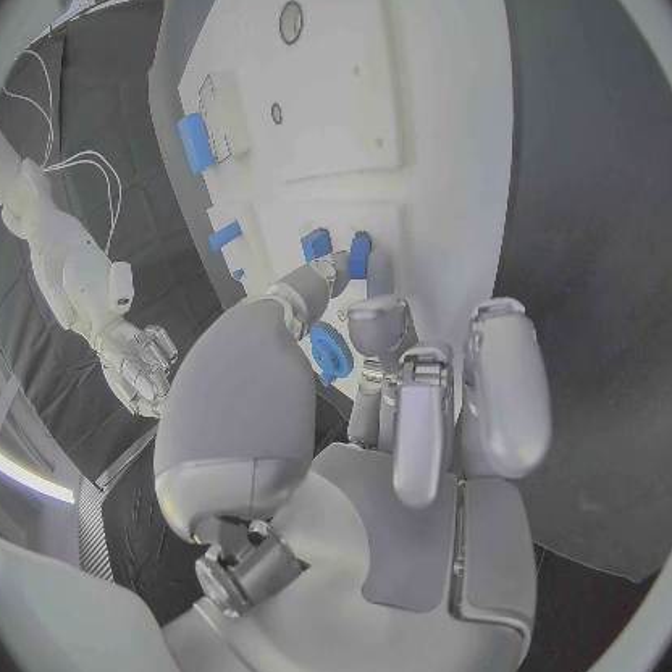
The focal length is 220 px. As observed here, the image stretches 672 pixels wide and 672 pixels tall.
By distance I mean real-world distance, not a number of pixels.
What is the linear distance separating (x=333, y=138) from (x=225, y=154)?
5.15 inches

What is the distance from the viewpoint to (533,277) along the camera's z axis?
77mm

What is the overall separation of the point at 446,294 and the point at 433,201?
0.145ft

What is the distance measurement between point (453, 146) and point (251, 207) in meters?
0.211

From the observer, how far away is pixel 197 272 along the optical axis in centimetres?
104.1

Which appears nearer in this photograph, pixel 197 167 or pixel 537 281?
pixel 537 281

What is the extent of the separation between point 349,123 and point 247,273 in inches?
9.94

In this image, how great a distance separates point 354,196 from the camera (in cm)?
12.4

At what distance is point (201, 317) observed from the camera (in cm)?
114.6

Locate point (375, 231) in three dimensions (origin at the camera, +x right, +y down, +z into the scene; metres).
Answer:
(0.023, -0.049, 0.121)

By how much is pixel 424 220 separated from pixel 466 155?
0.115 feet

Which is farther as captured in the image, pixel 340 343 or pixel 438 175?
pixel 340 343

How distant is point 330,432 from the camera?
777mm

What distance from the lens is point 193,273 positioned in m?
1.018

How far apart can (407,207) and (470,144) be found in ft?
0.141

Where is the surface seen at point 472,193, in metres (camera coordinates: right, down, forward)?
(0.062, -0.051, 0.079)

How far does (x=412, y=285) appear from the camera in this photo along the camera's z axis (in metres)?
0.130

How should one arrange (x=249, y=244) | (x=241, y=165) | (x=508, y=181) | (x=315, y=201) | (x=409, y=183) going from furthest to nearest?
1. (x=249, y=244)
2. (x=241, y=165)
3. (x=315, y=201)
4. (x=409, y=183)
5. (x=508, y=181)

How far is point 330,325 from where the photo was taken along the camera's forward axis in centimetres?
23.2

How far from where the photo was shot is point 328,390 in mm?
354

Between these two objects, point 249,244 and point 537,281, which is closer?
point 537,281

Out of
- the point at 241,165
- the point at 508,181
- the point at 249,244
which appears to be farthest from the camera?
the point at 249,244

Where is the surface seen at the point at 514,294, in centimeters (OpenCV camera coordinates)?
(9.0, -1.6, 8.8)
